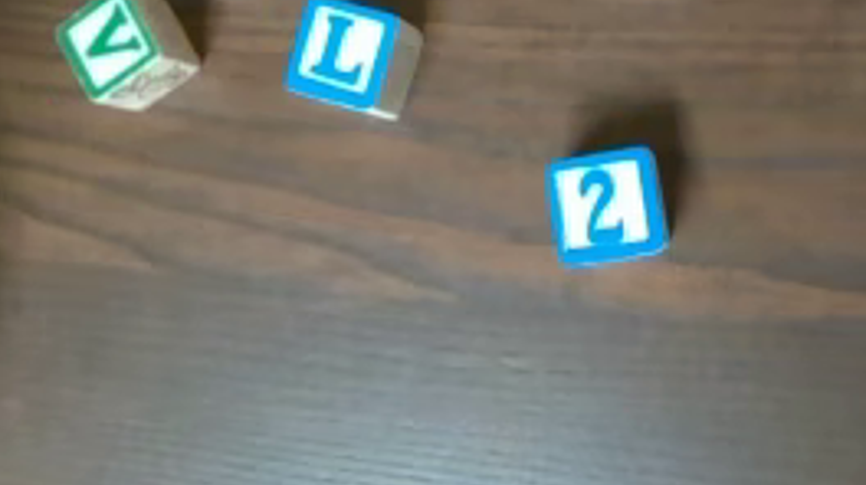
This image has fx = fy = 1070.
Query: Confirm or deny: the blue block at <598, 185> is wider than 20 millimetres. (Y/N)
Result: Y
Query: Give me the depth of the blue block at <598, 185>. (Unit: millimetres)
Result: 299
